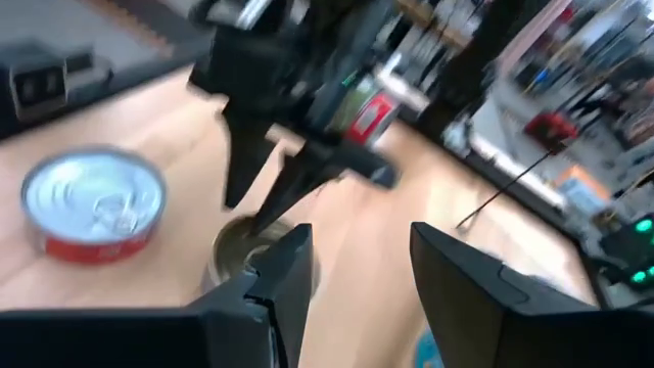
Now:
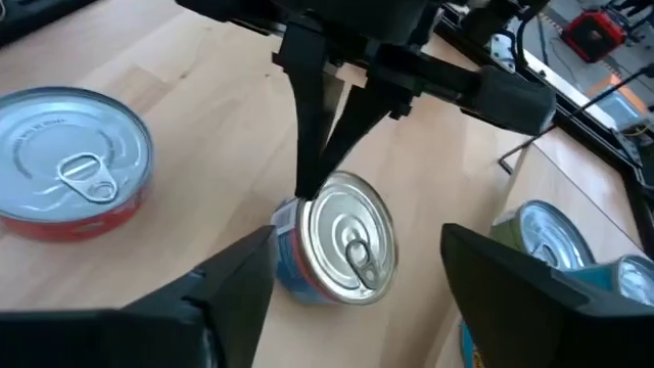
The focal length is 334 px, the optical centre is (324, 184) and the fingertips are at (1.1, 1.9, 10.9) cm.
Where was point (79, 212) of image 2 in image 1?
[105, 238]
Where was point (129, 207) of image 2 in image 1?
[141, 239]
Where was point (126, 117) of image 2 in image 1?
[148, 171]
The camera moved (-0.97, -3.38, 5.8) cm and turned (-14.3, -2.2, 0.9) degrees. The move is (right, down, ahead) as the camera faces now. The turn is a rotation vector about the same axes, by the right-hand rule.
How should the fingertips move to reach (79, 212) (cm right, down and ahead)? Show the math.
Same point in image 1: (105, 238)
Lens distortion: small
Corrected for the turn = (105, 238) rotated by (14.3, 2.2, -0.9) degrees = (125, 157)
Parallax in y = 157 - 212 = -55 px
Pixels from centre = 157 - 184 = -27 px
Depth = (focal length · move down - pixels from centre · move ahead) / parallax = (334 · (-3.38) - (-27) · 5.8) / (-55) = (-1128.92 - (-156.6)) / (-55) = -972.32 / (-55) = 17.7 cm
Right of the camera ≈ -13.2 cm
Down from the camera ≈ 1.5 cm
Offset = (right, down, depth) - fingertips = (-13.2, 1.5, 17.7) - (1.1, 1.9, 10.9) = (-14.3, -0.4, 6.8) cm
Is that point where the fingertips would close? no
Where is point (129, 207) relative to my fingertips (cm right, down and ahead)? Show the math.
Same point in image 1: (141, 239)
Lens distortion: small
Corrected for the turn = (141, 239) rotated by (14.3, 2.2, -0.9) degrees = (159, 158)
Parallax in y = 158 - 207 = -49 px
Pixels from centre = 158 - 184 = -26 px
Depth = (focal length · move down - pixels from centre · move ahead) / parallax = (334 · (-3.38) - (-26) · 5.8) / (-49) = (-1128.92 - (-150.8)) / (-49) = -978.12 / (-49) = 20.0 cm
Right of the camera = (x - centre x) · depth / focal length = (129 - 324) · 20.0 / 334 = -11.7 cm
Down from the camera = (y - centre y) · depth / focal length = (207 - 184) · 20.0 / 334 = 1.4 cm
Offset = (right, down, depth) - fingertips = (-11.7, 1.4, 20.0) - (1.1, 1.9, 10.9) = (-12.8, -0.5, 9.1) cm
Is that point where the fingertips would close? no
